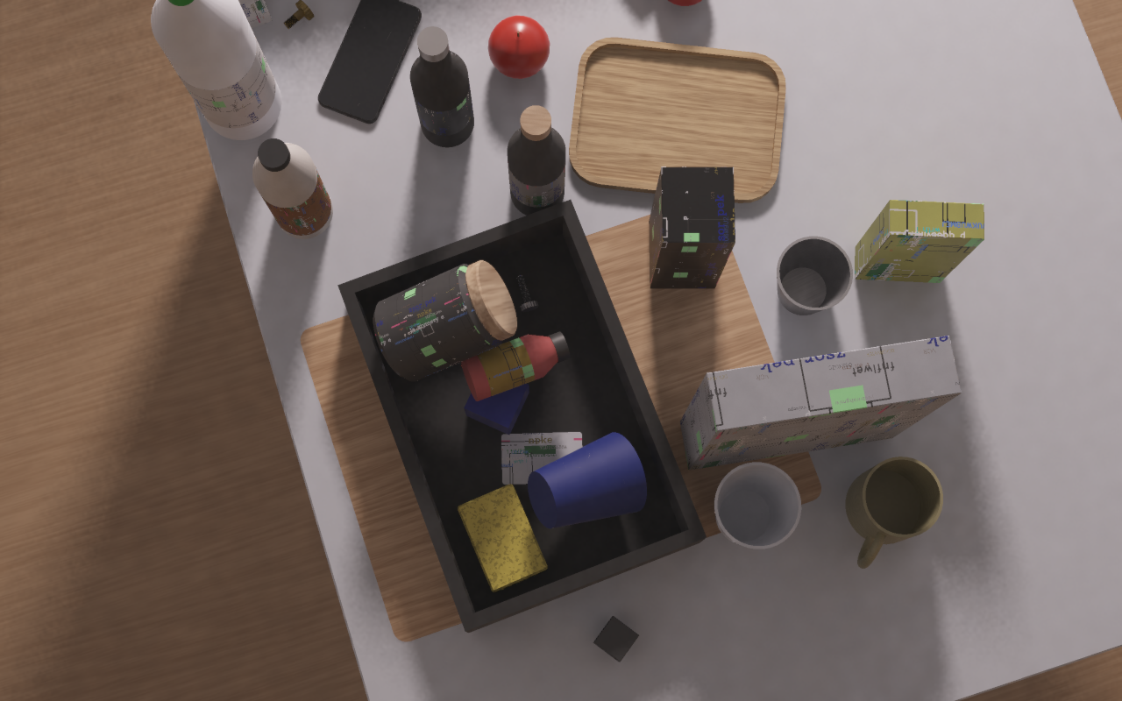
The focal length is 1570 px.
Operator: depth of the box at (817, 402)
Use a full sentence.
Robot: The camera is separated from the box at (817, 402) by 5 feet.
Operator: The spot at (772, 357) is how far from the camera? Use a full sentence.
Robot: The z-distance from the camera to the spot at (772, 357) is 6 feet.
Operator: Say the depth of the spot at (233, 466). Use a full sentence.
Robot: Measured from the camera, the spot at (233, 466) is 8 feet away.
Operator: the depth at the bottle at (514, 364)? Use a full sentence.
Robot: From where the picture was taken, the bottle at (514, 364) is about 5 feet away.
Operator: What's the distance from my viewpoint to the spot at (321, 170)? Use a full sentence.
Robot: The range from the camera to the spot at (321, 170) is 6 feet.
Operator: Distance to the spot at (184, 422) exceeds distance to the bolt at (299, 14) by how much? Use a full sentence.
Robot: The additional distance from the camera to the spot at (184, 422), beyond the bolt at (299, 14), is 2 feet.
